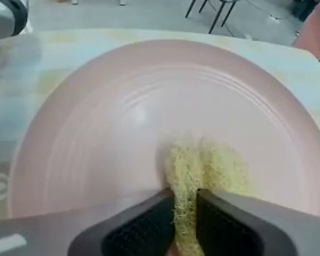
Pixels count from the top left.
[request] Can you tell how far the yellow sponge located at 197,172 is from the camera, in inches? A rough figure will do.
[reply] approximately 4 in
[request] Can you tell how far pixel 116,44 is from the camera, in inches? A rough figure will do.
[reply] approximately 7 in
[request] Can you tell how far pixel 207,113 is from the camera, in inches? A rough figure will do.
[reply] approximately 6 in
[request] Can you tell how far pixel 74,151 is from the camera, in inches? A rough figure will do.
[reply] approximately 4 in
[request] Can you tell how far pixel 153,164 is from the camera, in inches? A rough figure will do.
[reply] approximately 5 in
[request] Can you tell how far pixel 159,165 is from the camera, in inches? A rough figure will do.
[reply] approximately 5 in
